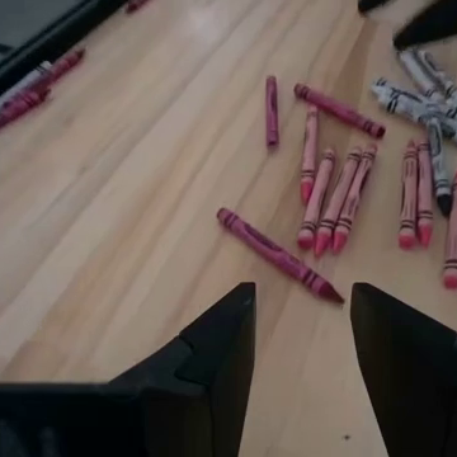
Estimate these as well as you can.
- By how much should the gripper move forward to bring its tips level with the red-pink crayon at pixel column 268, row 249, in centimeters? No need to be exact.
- 12 centimeters.
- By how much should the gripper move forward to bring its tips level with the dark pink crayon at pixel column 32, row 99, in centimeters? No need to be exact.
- 24 centimeters.
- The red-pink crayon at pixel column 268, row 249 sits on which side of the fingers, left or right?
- Left.
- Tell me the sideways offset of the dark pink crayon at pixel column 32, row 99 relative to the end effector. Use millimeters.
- 202 millimeters left.
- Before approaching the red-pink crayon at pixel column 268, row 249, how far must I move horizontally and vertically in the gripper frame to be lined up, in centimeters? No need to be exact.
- 1 centimeter left and 3 centimeters down.
